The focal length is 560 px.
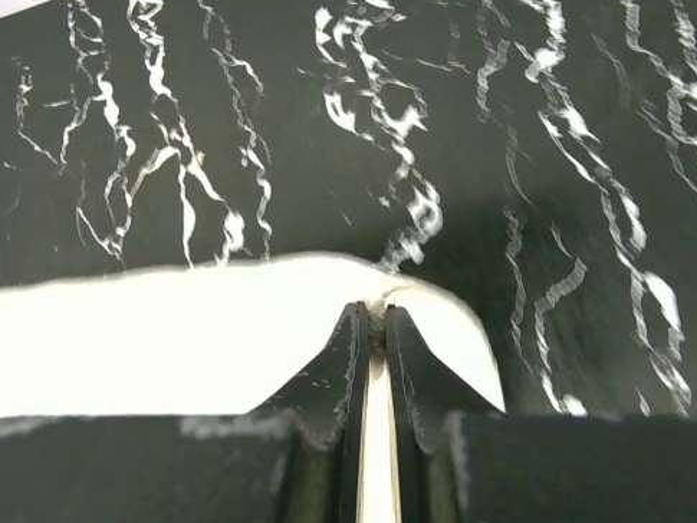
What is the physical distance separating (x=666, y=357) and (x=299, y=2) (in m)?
0.279

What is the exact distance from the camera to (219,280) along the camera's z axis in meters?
0.303

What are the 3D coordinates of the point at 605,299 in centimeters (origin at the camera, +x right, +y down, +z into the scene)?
(12.8, 1.9, 27.1)

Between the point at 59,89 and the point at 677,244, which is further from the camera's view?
the point at 59,89

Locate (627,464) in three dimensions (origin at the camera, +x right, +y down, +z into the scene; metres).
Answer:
(0.016, 0.012, 0.032)

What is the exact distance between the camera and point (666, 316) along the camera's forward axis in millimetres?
265

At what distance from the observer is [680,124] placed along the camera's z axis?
0.277 m

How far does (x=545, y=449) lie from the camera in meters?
0.032

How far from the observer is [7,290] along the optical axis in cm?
33.7

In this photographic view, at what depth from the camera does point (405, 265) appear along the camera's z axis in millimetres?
294

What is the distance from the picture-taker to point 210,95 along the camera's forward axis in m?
0.332

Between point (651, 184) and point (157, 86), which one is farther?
point (157, 86)

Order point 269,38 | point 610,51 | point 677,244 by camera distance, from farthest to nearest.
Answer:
point 269,38, point 610,51, point 677,244

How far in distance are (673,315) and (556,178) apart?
8.8cm

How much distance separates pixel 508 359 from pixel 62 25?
1.105 ft

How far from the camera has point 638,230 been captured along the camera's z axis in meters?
0.273

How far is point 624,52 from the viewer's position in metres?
0.288

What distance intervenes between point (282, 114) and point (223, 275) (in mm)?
97

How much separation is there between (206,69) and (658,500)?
345 millimetres

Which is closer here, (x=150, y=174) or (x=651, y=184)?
(x=651, y=184)

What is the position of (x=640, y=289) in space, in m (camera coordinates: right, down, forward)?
(0.144, 0.014, 0.269)

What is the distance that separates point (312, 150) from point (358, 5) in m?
0.091

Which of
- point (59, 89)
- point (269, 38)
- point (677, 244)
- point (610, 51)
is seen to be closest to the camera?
point (677, 244)
